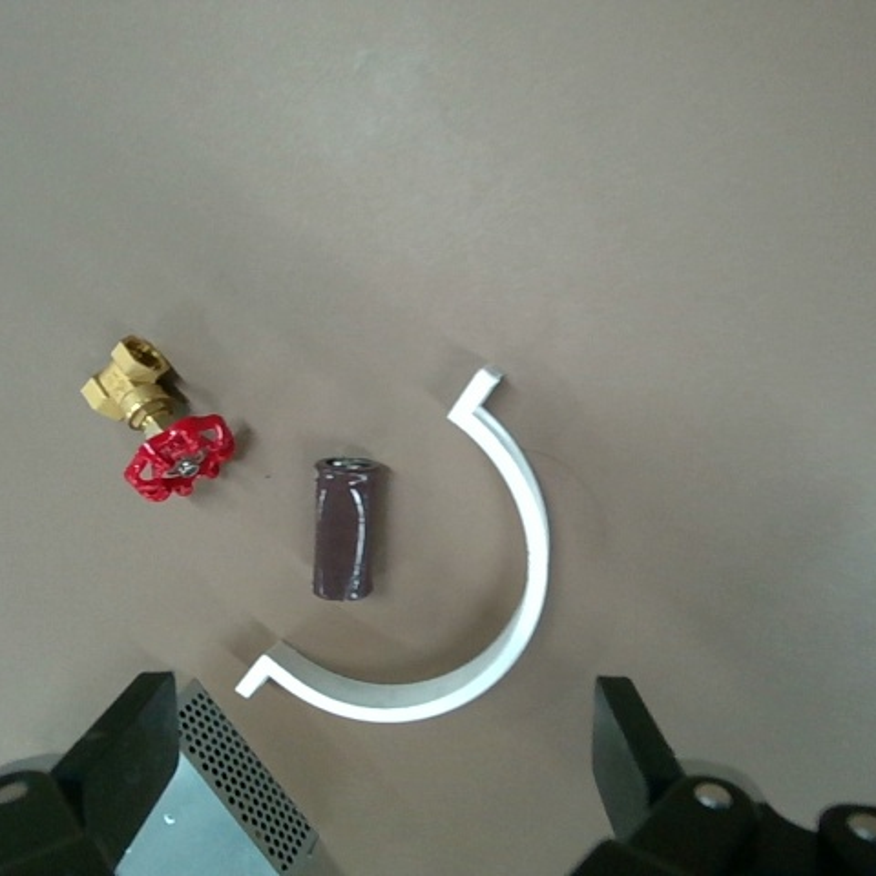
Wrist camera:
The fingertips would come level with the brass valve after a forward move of 16.6 centimeters.
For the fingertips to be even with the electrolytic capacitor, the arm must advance 15.5 centimeters.
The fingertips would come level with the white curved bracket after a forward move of 14.7 centimeters.
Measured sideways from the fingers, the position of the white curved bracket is 4.4 centimeters to the right.
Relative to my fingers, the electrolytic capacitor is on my left.
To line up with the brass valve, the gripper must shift left.
